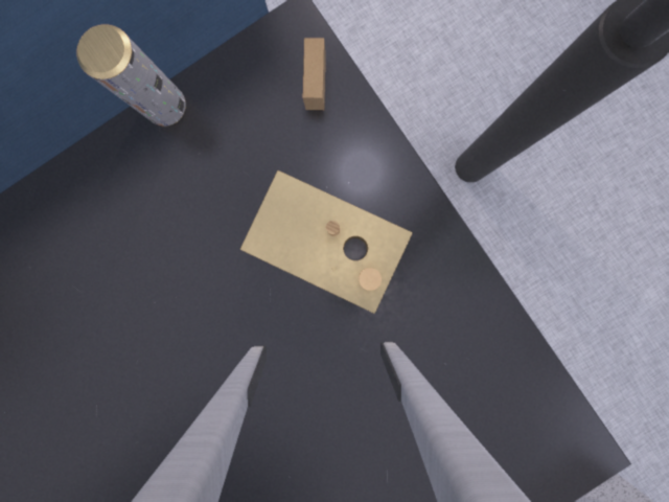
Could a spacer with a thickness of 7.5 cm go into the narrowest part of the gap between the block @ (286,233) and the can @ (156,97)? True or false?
True

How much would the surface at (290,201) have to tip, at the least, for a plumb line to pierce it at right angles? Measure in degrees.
0°

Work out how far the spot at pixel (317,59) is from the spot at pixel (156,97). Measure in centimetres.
18.8 cm

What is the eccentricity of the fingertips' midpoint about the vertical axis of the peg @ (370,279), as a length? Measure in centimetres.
4.0 cm

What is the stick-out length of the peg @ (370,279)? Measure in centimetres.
1.3 cm

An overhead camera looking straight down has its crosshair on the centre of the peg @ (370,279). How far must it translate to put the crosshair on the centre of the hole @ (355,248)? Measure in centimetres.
3.8 cm

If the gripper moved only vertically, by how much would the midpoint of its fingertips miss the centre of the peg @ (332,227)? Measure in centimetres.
7.7 cm

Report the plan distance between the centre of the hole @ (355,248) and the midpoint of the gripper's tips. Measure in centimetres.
5.8 cm

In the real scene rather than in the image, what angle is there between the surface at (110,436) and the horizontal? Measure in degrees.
0°

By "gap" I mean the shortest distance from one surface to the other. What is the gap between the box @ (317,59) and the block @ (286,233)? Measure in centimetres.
9.1 cm

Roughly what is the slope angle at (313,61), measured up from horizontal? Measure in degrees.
0°

